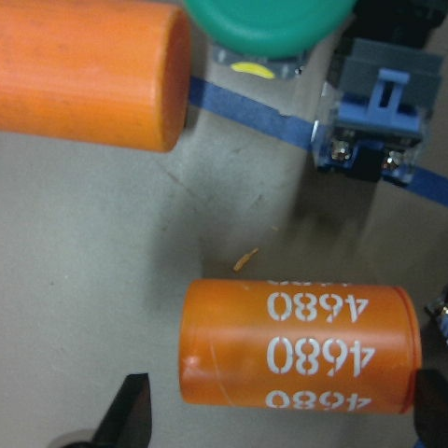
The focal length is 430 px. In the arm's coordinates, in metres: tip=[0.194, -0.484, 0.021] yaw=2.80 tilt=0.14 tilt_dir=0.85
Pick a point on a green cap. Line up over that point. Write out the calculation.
Green cap: pixel (266, 22)
Where the gripper would land: (278, 380)
Offset right in the image: about -0.003 m
Offset up in the image: about 0.113 m
Image right, in the arm's axes = (cos(yaw), sin(yaw)) = (cos(2.80), sin(2.80)) = (-0.942, 0.335)
Image up, in the arm's axes = (-sin(yaw), cos(yaw)) = (-0.335, -0.942)
Move = offset right * image right + offset up * image up = -0.003 * (-0.942, 0.335) + 0.113 * (-0.335, -0.942) = (-0.035, -0.107) m
New position = tip + move = (0.194, -0.484) + (-0.035, -0.107) = (0.159, -0.591) m
Length of the move = sqrt((-0.035)^2 + (-0.107)^2) = 0.113 m
Lined up before moving (within 0.02 m)? 0.113 >= 0.02, so no
